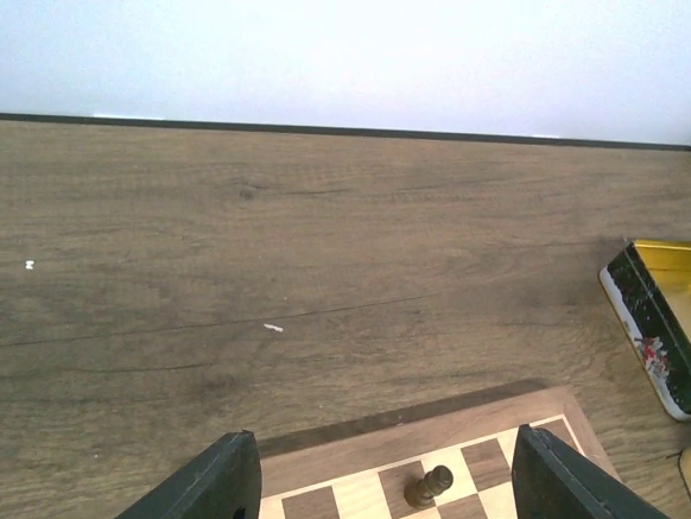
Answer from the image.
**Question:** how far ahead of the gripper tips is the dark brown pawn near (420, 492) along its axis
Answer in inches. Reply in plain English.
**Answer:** The approach depth from the fingertips to the dark brown pawn near (420, 492) is about 5.0 inches.

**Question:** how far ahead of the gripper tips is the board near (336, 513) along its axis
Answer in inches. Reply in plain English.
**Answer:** The approach depth from the fingertips to the board near (336, 513) is about 4.8 inches.

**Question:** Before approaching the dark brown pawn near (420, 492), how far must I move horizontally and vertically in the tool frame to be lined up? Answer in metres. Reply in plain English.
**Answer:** Aligning the claw with the dark brown pawn near (420, 492) in gripper coordinates takes 0.021 metres right and 0.153 metres down.

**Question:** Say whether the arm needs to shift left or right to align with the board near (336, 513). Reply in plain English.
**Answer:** Relative to my fingers, the board near (336, 513) is on my left.

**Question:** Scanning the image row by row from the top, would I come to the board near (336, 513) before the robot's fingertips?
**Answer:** No.

